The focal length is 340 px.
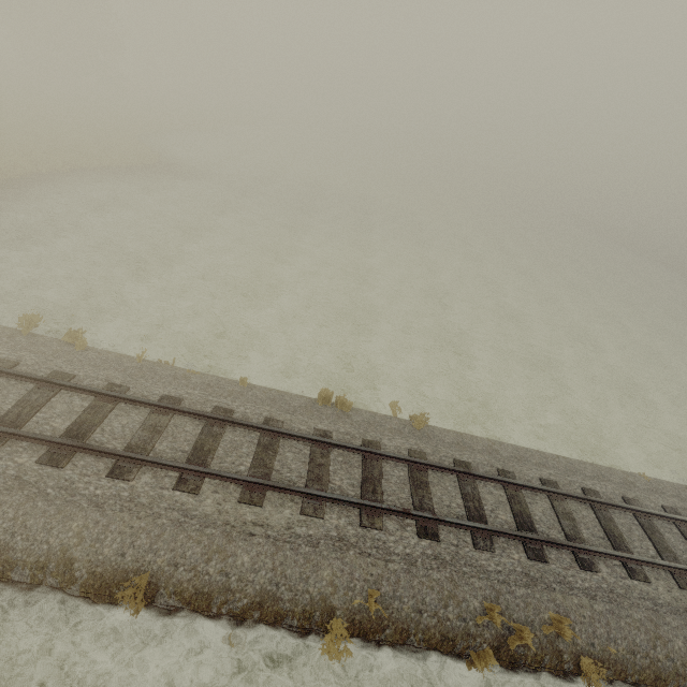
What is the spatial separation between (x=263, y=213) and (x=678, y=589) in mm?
27406

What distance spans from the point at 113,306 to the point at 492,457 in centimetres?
1485

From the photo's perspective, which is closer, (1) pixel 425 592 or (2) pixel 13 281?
(1) pixel 425 592

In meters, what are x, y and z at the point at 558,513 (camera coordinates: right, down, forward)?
(6.00, 4.74, 9.57)

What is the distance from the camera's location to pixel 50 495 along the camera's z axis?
691 cm

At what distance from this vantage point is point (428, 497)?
8906 mm

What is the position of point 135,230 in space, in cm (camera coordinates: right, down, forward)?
(-1119, -610, 1850)

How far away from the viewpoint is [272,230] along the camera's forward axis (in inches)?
930

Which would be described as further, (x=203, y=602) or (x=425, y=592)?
(x=425, y=592)

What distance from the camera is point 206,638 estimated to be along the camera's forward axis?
21.4ft

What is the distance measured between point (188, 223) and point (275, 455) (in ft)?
57.8

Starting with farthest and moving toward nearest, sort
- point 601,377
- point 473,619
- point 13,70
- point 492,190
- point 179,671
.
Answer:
point 492,190
point 13,70
point 601,377
point 473,619
point 179,671

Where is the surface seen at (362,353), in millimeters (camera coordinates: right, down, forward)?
(848, 460, 15500)

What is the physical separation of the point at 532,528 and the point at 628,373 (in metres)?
17.6

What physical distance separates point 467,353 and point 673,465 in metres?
9.65

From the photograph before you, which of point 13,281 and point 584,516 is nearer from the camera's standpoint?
point 584,516

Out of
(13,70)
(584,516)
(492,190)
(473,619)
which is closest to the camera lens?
(473,619)

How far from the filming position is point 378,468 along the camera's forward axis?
9219mm

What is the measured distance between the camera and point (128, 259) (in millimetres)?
16203

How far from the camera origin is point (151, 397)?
30.2ft

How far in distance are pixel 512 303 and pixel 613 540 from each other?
730 inches

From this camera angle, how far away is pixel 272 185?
32.0 m

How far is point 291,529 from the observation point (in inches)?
295
